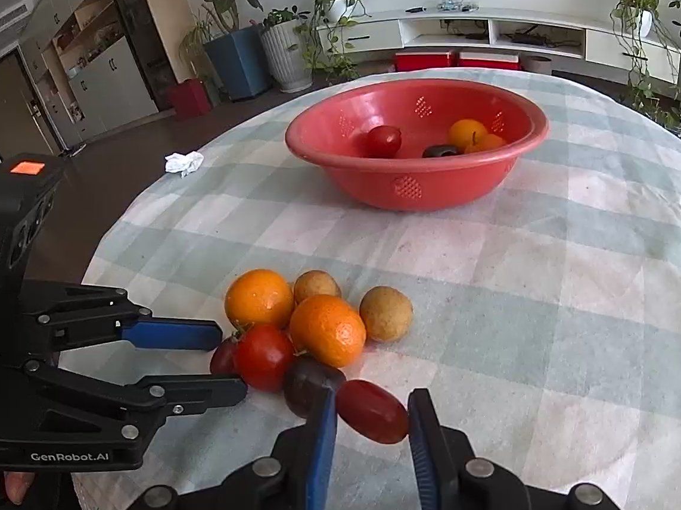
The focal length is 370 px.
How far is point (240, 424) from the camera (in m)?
0.172
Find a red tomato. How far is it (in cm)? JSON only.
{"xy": [264, 354], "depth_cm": 16.5}
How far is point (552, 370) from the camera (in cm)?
15.8
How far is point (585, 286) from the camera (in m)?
0.184
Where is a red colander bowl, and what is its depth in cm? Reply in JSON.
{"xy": [327, 134], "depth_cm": 28.7}
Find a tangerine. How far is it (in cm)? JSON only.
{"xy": [327, 327], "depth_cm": 16.2}
